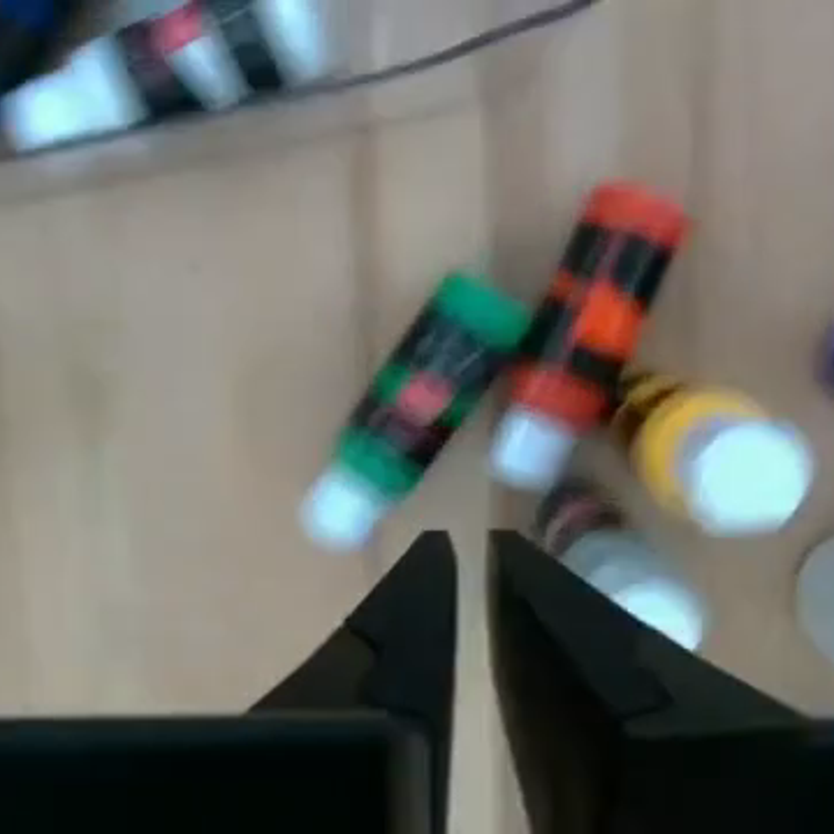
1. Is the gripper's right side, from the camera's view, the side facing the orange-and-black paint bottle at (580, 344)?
yes
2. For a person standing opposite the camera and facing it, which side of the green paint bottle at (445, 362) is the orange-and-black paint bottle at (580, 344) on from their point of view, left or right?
left
